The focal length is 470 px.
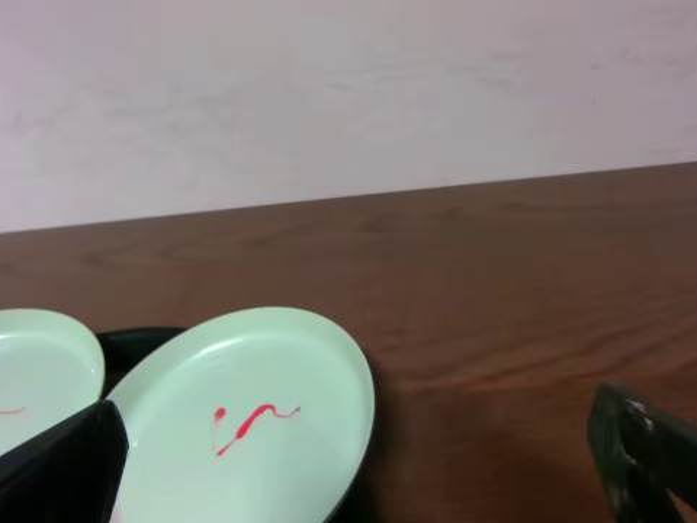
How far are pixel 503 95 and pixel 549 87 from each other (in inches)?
2.12

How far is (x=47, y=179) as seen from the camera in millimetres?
602

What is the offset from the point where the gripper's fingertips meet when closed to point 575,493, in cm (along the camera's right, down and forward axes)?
(12.1, 8.8, 15.3)

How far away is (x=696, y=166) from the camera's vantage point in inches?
22.68

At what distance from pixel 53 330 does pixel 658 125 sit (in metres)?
0.678

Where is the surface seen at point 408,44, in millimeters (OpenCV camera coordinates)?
(68, -244, 528)

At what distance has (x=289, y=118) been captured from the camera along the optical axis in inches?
22.40

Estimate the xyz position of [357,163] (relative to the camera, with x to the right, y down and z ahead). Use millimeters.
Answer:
(12, -125, 600)

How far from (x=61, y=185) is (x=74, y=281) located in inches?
7.11

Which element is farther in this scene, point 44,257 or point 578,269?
point 44,257

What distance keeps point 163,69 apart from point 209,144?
98 millimetres

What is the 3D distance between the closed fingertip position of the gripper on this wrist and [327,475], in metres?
0.162

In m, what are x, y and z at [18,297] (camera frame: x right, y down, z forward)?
(-0.344, 0.037, 0.482)

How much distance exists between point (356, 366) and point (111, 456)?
0.651 feet

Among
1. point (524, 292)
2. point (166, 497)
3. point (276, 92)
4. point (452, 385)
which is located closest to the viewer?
point (166, 497)

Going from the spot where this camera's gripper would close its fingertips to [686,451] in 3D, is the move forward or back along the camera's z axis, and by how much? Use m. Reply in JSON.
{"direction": "back", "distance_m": 0.026}

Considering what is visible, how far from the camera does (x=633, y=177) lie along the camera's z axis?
0.567 metres

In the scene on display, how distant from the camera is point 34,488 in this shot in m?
0.069

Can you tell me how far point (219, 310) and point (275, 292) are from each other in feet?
0.171

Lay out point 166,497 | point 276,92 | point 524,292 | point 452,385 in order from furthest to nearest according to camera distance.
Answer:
point 276,92 > point 524,292 > point 452,385 > point 166,497

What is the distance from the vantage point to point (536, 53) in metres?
0.533

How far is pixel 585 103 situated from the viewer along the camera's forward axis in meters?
0.561

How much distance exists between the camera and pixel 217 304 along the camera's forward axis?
433mm

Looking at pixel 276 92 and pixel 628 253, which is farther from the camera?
pixel 276 92

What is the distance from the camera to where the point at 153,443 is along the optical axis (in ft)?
0.928

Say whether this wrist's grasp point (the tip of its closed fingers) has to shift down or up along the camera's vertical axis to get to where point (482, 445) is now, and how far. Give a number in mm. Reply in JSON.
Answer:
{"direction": "down", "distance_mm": 74}

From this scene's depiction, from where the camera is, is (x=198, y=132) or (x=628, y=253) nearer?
(x=628, y=253)
